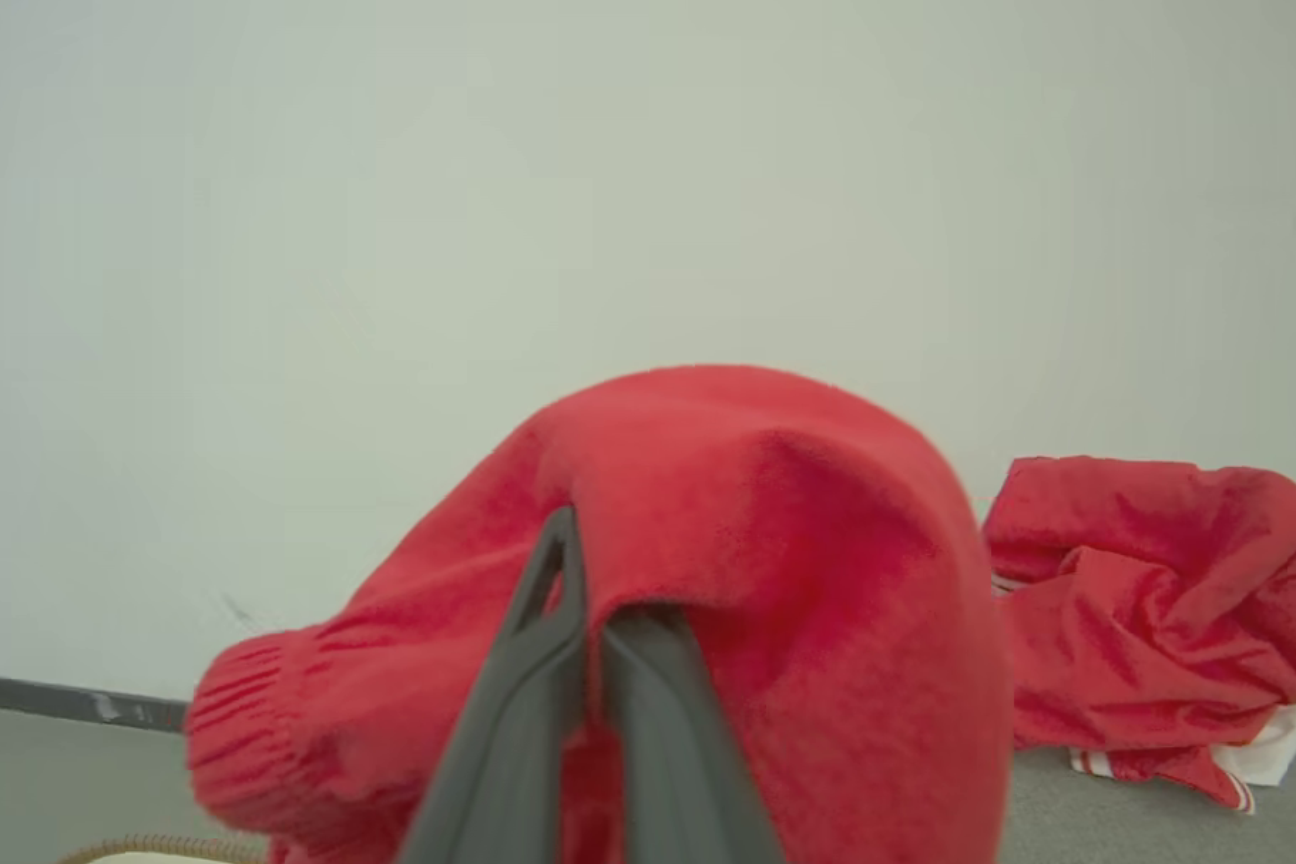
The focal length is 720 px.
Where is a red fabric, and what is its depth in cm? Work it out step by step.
Pixel: (1188, 619)
Endpoints: (1160, 776), (1183, 464)
Apparent span = sqrt((1183 - 1160)^2 + (776 - 464)^2) = 313 px
Actual span: about 13.0 cm
Depth = focal length * actual span / apparent span = 720 * 13.0 / 313 = 29.9 cm
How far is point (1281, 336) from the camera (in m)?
0.458
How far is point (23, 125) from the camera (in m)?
0.514
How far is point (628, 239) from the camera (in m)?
0.495
